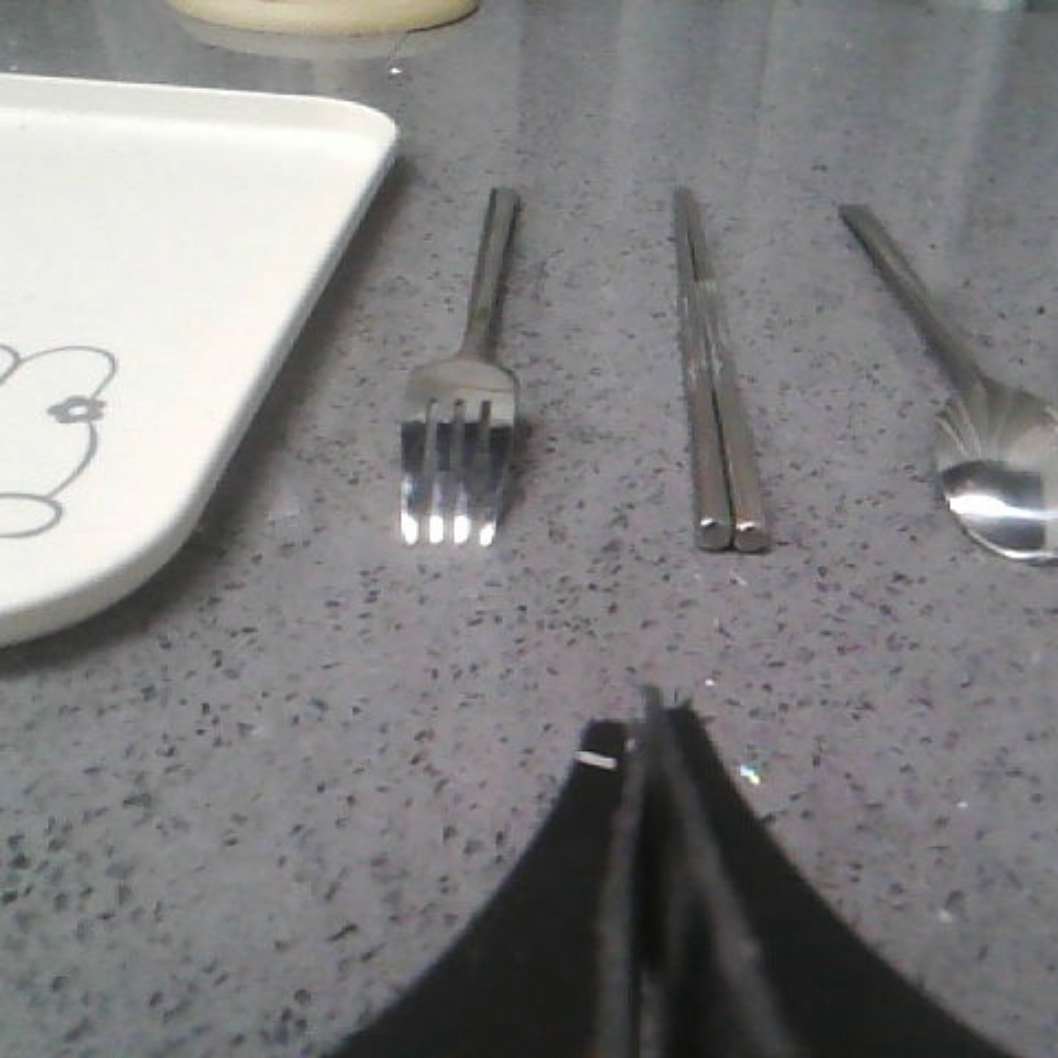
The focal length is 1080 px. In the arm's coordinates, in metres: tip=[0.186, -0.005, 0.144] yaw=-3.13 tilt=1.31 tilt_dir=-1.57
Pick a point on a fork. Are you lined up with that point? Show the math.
Fork: at (463, 406)
Spot straight below the gripper: (649, 1005)
Gap right in the image ≈ -0.037 m
Gap up in the image ≈ 0.120 m
Image right, in the arm's axes = (cos(yaw), sin(yaw)) = (cos(-3.13), sin(-3.13)) = (-1.000, -0.012)
Image up, in the arm's axes = (-sin(yaw), cos(yaw)) = (0.012, -1.000)
Move = gap right · image right + gap up · image up = -0.037 · (-1.000, -0.012) + 0.120 · (0.012, -1.000) = (0.038, -0.120) m
Target = tip + move = (0.186, -0.005) + (0.038, -0.120) = (0.224, -0.125) m
Distance to move = √(0.038² + (-0.120)²) = 0.126 m
Lined up (within 0.02 m)? 0.126 ≥ 0.02, so no
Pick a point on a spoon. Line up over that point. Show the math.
Spoon: at (988, 430)
Spot straight below the gripper: (649, 1005)
Gap right in the image ≈ 0.082 m
Gap up in the image ≈ 0.138 m
Image right, in the arm's axes = (cos(yaw), sin(yaw)) = (cos(-3.13), sin(-3.13)) = (-1.000, -0.012)
Image up, in the arm's axes = (-sin(yaw), cos(yaw)) = (0.012, -1.000)
Move = gap right · image right + gap up · image up = 0.082 · (-1.000, -0.012) + 0.138 · (0.012, -1.000) = (-0.080, -0.139) m
Target = tip + move = (0.186, -0.005) + (-0.080, -0.139) = (0.106, -0.144) m
Distance to move = √((-0.080)² + (-0.139)²) = 0.160 m
Already lined up (within 0.02 m)? 0.160 ≥ 0.02, so no
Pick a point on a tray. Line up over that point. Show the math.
Tray: at (84, 331)
Spot straight below the gripper: (649, 1005)
Gap right in the image ≈ -0.134 m
Gap up in the image ≈ 0.166 m
Image right, in the arm's axes = (cos(yaw), sin(yaw)) = (cos(-3.13), sin(-3.13)) = (-1.000, -0.012)
Image up, in the arm's axes = (-sin(yaw), cos(yaw)) = (0.012, -1.000)
Move = gap right · image right + gap up · image up = -0.134 · (-1.000, -0.012) + 0.166 · (0.012, -1.000) = (0.136, -0.164) m
Target = tip + move = (0.186, -0.005) + (0.136, -0.164) = (0.322, -0.169) m
Distance to move = √(0.136² + (-0.164)²) = 0.213 m
Already lined up (within 0.02 m)? 0.213 ≥ 0.02, so no
